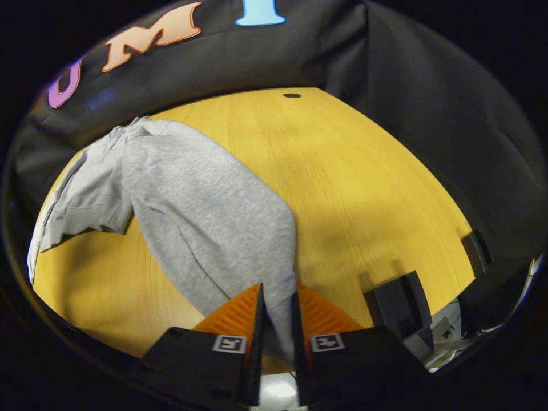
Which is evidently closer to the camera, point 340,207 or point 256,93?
point 340,207

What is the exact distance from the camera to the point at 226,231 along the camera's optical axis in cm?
19.0

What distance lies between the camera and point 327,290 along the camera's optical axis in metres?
0.153

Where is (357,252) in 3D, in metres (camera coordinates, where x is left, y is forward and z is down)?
(-0.089, 0.176, 0.057)

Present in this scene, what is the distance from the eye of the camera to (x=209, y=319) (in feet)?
0.274

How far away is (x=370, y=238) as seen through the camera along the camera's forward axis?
7.30 inches

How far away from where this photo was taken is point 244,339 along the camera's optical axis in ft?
0.206

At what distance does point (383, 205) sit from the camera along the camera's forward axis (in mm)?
214

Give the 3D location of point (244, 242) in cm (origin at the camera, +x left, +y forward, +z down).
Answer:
(3.1, 18.2, 4.3)

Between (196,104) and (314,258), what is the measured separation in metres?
0.641

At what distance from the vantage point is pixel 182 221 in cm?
19.3

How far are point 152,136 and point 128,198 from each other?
174 millimetres

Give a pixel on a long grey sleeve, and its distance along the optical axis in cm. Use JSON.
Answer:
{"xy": [214, 217], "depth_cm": 20.2}

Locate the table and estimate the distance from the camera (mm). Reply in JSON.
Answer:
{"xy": [369, 188], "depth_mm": 233}

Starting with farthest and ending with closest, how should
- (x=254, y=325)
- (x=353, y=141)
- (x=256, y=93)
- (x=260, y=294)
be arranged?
(x=256, y=93), (x=353, y=141), (x=260, y=294), (x=254, y=325)

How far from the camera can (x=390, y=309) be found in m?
0.118

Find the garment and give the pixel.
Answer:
(83, 197)

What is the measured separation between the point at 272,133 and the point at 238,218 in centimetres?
21.2

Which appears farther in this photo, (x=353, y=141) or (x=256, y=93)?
(x=256, y=93)

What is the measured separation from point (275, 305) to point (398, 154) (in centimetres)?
35.7

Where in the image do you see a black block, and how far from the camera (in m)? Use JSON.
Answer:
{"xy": [397, 302], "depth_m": 0.121}
